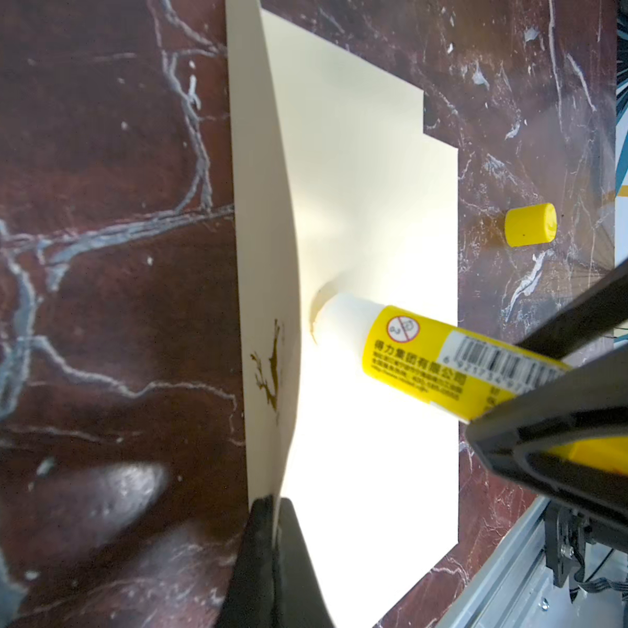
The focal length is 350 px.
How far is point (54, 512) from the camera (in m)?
0.084
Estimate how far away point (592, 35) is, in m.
0.403
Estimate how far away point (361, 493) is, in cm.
15.4
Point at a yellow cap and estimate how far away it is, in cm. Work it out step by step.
Position in the image: (530, 225)
Endpoints: (528, 206), (533, 244)
Size in the image = sqrt((533 - 528)^2 + (244 - 206)^2) = 38 px
Physical size: about 2.5 cm
Distance from the camera = focal length * physical size / size in the image = 350 * 2.5 / 38 = 23.0 cm
